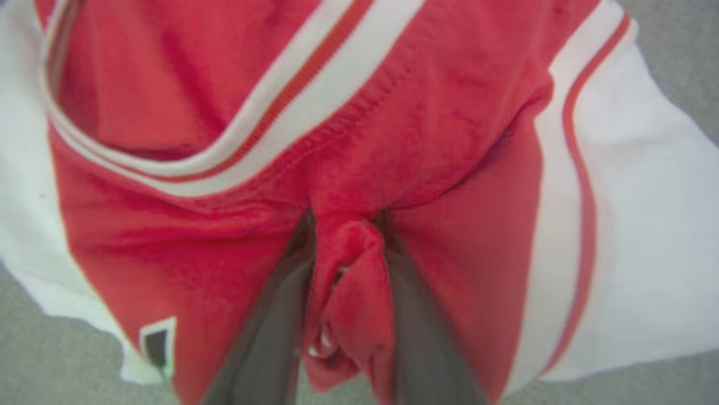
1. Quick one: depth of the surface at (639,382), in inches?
3.8 inches.
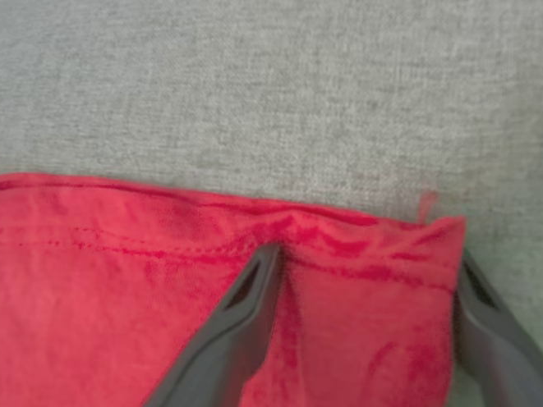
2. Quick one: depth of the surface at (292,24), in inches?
5.0 inches.
